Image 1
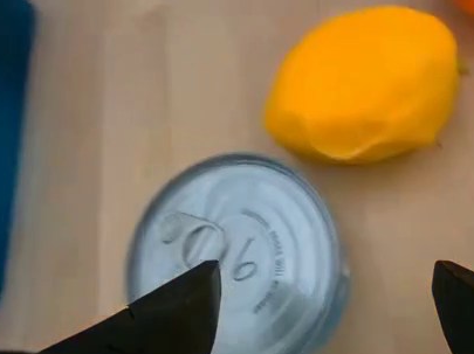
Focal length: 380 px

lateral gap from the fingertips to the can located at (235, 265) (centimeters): left 3.0
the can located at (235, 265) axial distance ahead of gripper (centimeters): 3.0
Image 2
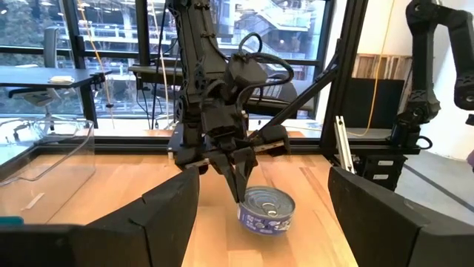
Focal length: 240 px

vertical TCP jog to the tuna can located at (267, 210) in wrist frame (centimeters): down 17.4
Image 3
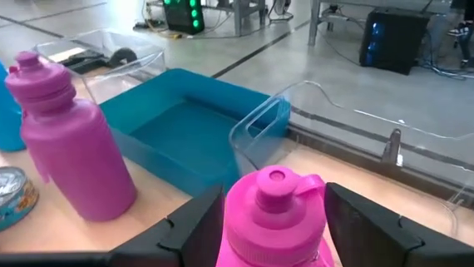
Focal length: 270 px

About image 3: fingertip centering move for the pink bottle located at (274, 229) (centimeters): left 0.2; down 1.6
